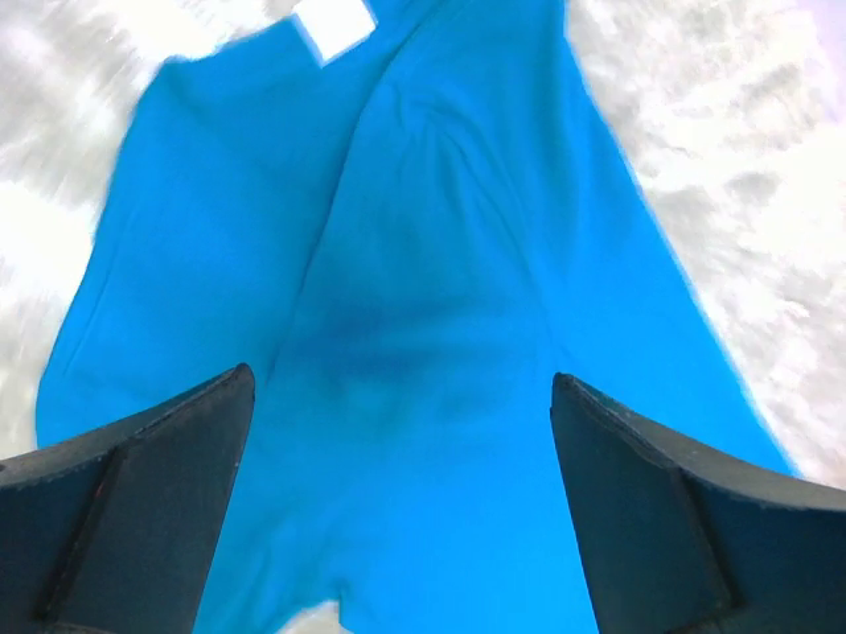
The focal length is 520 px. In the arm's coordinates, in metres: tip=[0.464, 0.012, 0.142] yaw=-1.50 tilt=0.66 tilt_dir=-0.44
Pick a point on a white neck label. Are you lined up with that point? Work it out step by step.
White neck label: at (333, 25)
Where the gripper would land if it went straight down: (325, 281)
Error right in the image: about 0.008 m
Error up in the image: about 0.117 m
Image right, in the arm's axes = (cos(yaw), sin(yaw)) = (cos(-1.50), sin(-1.50)) = (0.071, -0.997)
Image up, in the arm's axes = (-sin(yaw), cos(yaw)) = (0.997, 0.071)
Move = error right * image right + error up * image up = 0.008 * (0.071, -0.997) + 0.117 * (0.997, 0.071) = (0.117, 0.000) m
Target = tip + move = (0.464, 0.012) + (0.117, 0.000) = (0.581, 0.012) m
Length of the move = sqrt(0.117^2 + 0.000^2) = 0.117 m
Lined up (within 0.02 m)? 0.117 >= 0.02, so no
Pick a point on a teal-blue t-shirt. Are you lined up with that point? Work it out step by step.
Teal-blue t-shirt: at (406, 227)
Where the gripper would land if it went straight down: (325, 281)
Error right in the image: about 0.042 m
Error up in the image: about 0.026 m
Image right, in the arm's axes = (cos(yaw), sin(yaw)) = (cos(-1.50), sin(-1.50)) = (0.071, -0.997)
Image up, in the arm's axes = (-sin(yaw), cos(yaw)) = (0.997, 0.071)
Move = error right * image right + error up * image up = 0.042 * (0.071, -0.997) + 0.026 * (0.997, 0.071) = (0.029, -0.040) m
Target = tip + move = (0.464, 0.012) + (0.029, -0.040) = (0.493, -0.028) m
Length of the move = sqrt(0.029^2 + (-0.040)^2) = 0.049 m
Lined up (within 0.02 m)? 0.049 >= 0.02, so no
